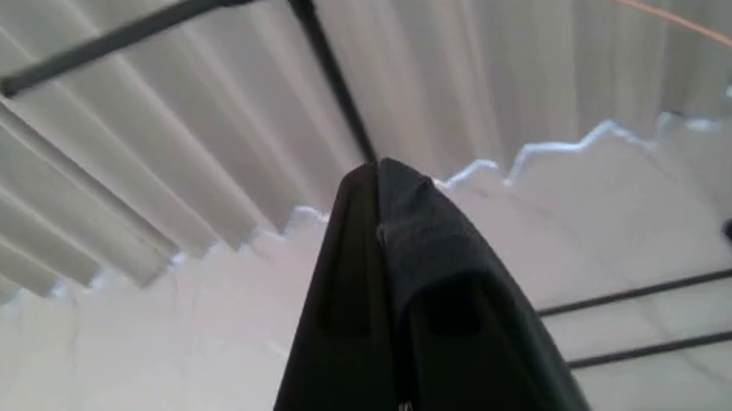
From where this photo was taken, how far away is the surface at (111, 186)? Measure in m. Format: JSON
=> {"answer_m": 1.45}
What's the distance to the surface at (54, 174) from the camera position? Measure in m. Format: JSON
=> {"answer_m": 1.40}
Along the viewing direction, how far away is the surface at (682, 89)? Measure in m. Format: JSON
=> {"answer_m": 1.43}
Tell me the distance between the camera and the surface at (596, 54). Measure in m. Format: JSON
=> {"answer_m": 1.32}
